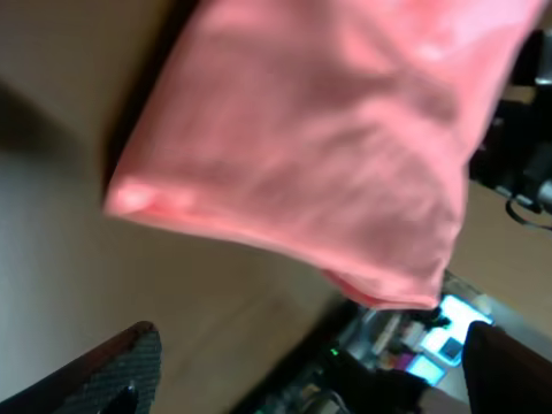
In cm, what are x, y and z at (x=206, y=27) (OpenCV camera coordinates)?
(-1.9, -4.9, 10.2)

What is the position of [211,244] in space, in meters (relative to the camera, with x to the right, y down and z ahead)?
(-0.031, 0.018, 0.186)

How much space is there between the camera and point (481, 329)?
0.083 meters

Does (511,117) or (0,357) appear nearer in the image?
(0,357)

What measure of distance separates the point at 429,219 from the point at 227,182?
0.240ft

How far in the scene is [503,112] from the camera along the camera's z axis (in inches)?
10.46

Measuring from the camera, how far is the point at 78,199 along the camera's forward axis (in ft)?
0.379

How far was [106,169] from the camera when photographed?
117mm

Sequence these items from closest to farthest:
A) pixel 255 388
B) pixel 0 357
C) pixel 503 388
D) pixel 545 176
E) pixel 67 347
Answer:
pixel 503 388
pixel 0 357
pixel 67 347
pixel 545 176
pixel 255 388

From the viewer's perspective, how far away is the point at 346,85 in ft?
0.368

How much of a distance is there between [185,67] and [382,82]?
0.059 metres

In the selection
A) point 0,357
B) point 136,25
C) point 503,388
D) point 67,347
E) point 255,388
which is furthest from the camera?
point 255,388

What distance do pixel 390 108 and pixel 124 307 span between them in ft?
0.434

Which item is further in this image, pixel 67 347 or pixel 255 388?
pixel 255 388

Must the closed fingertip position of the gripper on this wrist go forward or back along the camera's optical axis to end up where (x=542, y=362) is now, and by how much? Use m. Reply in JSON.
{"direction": "back", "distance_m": 0.029}

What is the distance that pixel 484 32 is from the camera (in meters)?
0.130

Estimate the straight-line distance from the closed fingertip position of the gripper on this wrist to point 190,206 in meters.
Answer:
0.048

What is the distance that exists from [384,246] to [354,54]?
62 mm

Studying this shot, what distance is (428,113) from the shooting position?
12.5 cm

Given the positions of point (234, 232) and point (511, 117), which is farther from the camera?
point (511, 117)

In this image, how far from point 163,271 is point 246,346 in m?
0.177

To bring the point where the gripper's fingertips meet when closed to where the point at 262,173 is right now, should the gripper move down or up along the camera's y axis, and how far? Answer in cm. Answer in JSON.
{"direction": "up", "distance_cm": 4.4}

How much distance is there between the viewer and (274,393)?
44.0 centimetres

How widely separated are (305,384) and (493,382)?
1.439ft

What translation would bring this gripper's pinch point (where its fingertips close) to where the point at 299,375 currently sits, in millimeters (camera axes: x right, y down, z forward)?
(24, 181, 378)

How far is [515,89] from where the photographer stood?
28.7 centimetres

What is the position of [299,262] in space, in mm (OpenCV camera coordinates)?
(20, 46, 305)
